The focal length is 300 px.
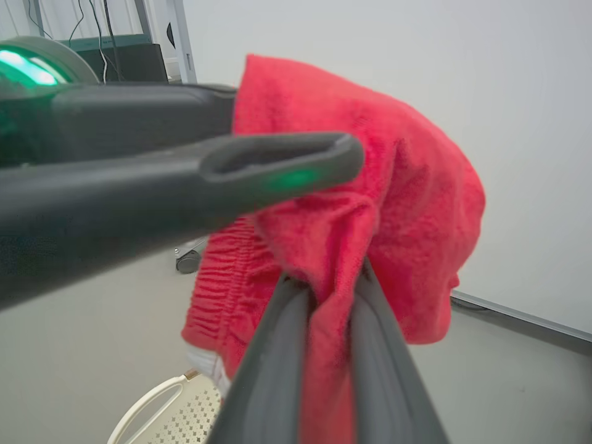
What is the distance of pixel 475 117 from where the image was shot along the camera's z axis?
440 mm

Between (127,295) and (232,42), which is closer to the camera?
(232,42)

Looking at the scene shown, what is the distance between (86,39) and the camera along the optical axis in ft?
4.21

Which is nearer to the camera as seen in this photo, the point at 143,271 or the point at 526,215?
the point at 526,215

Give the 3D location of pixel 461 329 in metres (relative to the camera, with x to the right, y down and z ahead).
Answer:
(0.364, 0.239, 0.628)

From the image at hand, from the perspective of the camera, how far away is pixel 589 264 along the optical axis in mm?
446

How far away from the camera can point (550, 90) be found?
1.217 feet

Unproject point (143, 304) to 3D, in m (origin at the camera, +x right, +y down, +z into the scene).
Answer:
(-0.356, 0.195, 0.749)

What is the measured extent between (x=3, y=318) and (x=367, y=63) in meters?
0.97

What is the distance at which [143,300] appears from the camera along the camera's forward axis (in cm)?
76.2

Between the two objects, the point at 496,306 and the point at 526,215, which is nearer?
the point at 526,215

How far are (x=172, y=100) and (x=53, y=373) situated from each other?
76.5cm

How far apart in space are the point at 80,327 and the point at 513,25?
38.31 inches

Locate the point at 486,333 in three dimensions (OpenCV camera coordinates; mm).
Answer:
(417, 245, 615)

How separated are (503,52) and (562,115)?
12.2 centimetres

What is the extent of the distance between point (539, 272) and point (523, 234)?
0.09 m

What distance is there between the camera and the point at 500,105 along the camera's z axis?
1.355 feet

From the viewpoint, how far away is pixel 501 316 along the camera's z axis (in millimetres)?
647

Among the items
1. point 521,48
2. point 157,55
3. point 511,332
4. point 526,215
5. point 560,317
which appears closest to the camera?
point 521,48

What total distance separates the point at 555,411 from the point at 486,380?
0.12 meters

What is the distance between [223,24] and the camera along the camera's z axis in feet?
1.99

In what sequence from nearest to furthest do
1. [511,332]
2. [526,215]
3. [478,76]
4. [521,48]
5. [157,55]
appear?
[521,48], [478,76], [526,215], [511,332], [157,55]

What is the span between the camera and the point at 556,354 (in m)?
0.56
